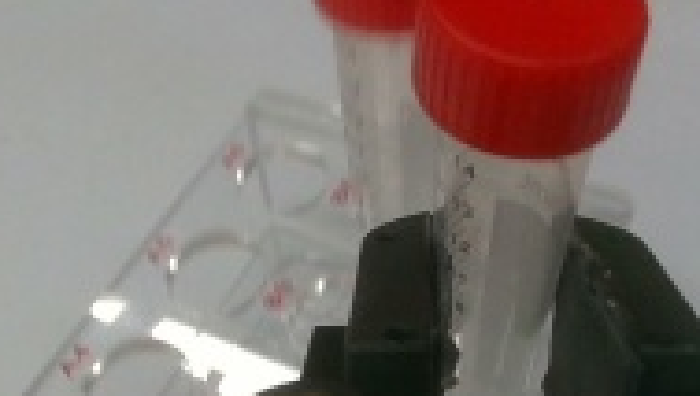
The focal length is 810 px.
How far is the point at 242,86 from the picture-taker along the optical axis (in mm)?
281

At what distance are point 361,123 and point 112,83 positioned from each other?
0.200m

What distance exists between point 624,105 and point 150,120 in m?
0.229

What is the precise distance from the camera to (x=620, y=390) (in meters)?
0.074

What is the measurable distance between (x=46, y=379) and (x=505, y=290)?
7.9cm

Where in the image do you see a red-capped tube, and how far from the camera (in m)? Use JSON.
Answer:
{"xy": [520, 149], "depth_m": 0.061}

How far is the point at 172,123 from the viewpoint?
0.271 meters

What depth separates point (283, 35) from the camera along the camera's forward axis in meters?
0.298

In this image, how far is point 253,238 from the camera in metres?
0.146

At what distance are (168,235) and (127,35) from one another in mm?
176

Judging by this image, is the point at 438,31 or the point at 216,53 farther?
the point at 216,53

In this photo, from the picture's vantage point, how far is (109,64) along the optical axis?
0.958ft

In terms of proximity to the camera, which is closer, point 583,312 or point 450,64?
point 450,64

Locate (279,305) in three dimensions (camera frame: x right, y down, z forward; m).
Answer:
(-0.011, 0.017, 0.130)

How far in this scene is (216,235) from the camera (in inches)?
5.63

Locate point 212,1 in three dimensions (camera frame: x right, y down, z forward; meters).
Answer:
(-0.051, -0.074, 0.313)

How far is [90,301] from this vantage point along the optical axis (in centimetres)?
22.6

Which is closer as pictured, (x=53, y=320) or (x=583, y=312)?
(x=583, y=312)
